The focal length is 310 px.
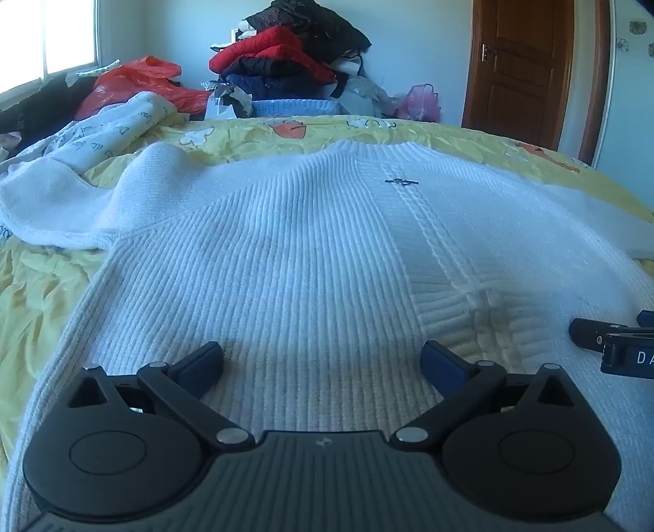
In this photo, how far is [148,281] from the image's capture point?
0.172 m

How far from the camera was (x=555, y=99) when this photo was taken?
1.576 m

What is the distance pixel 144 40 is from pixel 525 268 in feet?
10.204

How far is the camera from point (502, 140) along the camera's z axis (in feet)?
1.856

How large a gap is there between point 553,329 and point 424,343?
9.3 centimetres

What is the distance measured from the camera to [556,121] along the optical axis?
1687 millimetres

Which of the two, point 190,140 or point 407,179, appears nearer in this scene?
point 407,179

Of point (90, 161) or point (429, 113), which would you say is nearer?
point (90, 161)

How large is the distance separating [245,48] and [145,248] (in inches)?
64.57

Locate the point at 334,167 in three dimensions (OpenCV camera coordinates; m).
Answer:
(0.014, -0.113, 0.319)

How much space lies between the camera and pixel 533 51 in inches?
55.31

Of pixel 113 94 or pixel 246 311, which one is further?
pixel 113 94

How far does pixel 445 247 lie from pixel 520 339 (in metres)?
0.093

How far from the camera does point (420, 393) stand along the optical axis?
0.408ft

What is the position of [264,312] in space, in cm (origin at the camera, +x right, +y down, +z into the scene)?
(-3.1, 2.1, 16.2)

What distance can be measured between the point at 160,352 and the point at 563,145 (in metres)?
2.810

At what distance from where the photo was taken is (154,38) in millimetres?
1782

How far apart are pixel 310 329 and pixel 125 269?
0.434ft

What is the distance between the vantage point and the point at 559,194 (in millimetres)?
322

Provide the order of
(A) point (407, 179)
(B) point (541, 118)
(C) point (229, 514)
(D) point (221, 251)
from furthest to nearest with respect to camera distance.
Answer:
(B) point (541, 118) → (A) point (407, 179) → (D) point (221, 251) → (C) point (229, 514)

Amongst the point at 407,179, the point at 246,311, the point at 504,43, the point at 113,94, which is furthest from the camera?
the point at 504,43

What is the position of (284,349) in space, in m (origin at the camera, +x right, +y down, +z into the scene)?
(-0.018, 0.037, 0.144)

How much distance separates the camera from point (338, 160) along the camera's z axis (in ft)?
1.094
